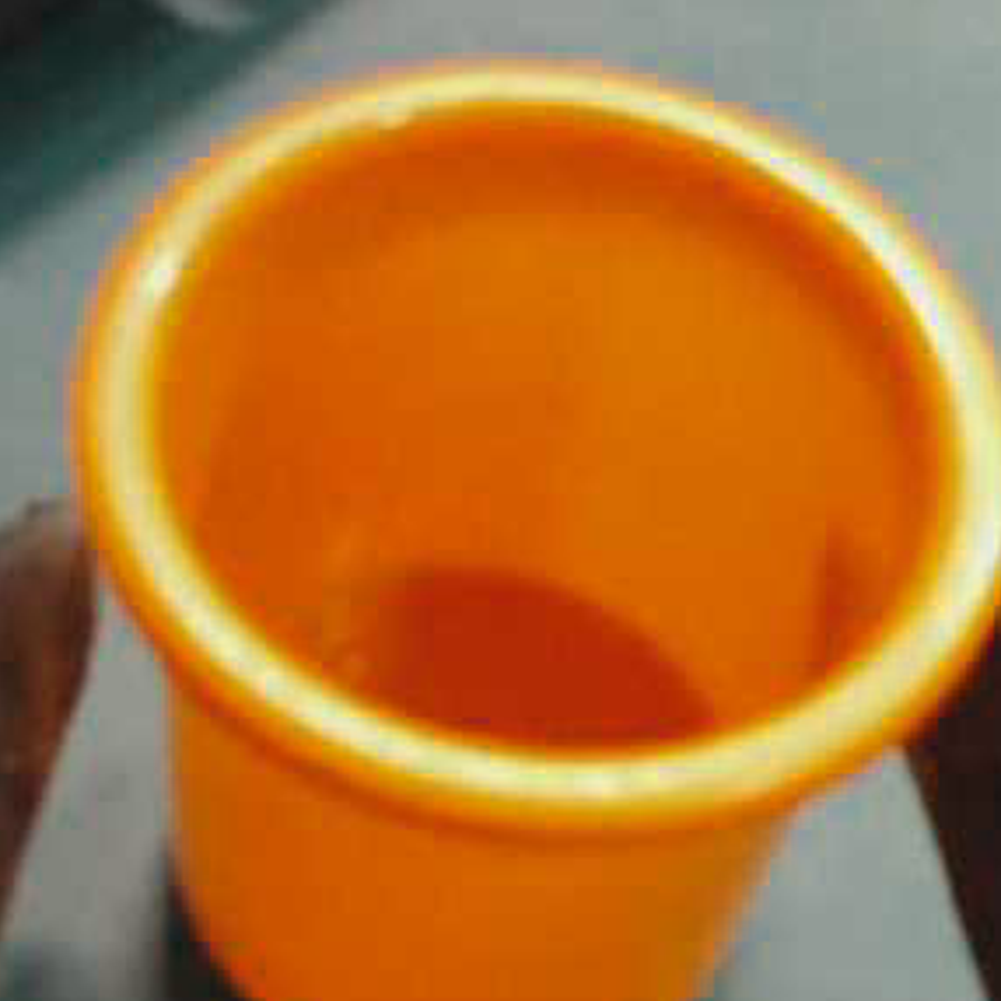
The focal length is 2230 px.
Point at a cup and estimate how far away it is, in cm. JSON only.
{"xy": [540, 561], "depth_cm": 18.0}
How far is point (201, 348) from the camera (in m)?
0.147
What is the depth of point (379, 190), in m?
0.154
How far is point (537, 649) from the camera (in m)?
0.183
